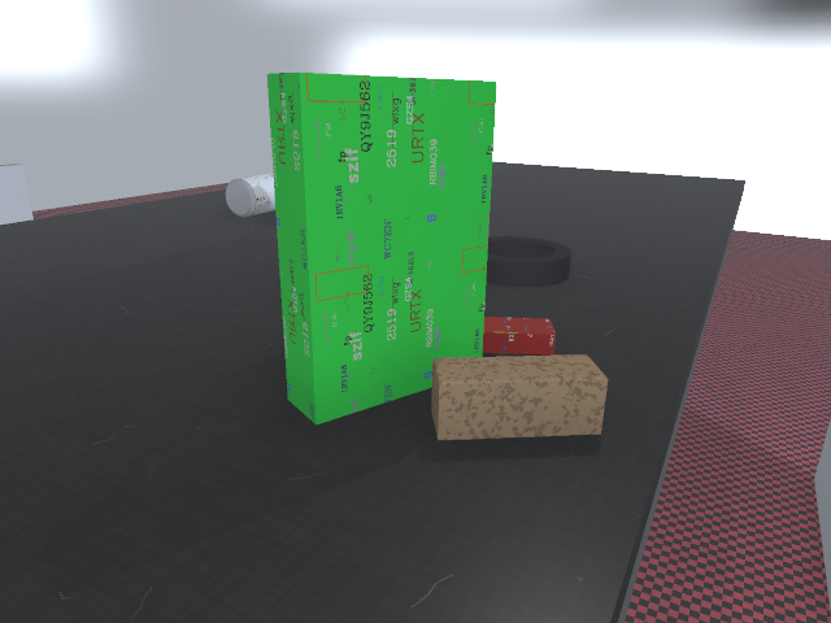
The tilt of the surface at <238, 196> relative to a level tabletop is 90°.
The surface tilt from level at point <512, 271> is 90°.
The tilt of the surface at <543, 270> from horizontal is 90°.
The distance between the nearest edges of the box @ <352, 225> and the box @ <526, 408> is 2.3 centimeters.
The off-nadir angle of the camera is 70°.
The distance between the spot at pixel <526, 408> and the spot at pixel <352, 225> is 12.7 centimeters.
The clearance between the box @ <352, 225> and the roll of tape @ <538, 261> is 17.2 centimeters.
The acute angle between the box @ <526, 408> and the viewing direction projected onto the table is 85°.
